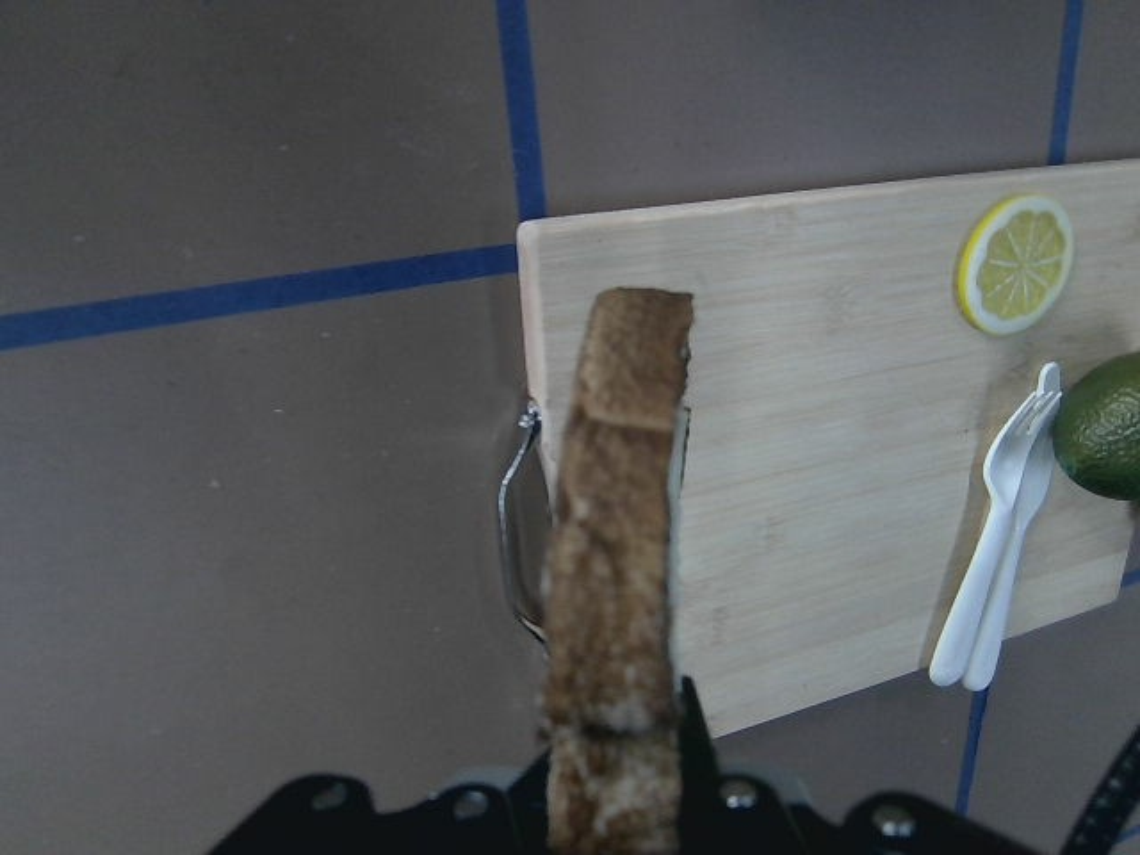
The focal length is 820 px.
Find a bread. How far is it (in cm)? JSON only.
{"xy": [608, 699], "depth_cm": 9.9}
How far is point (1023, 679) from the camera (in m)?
0.468
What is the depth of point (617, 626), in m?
0.102
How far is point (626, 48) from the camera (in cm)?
27.0
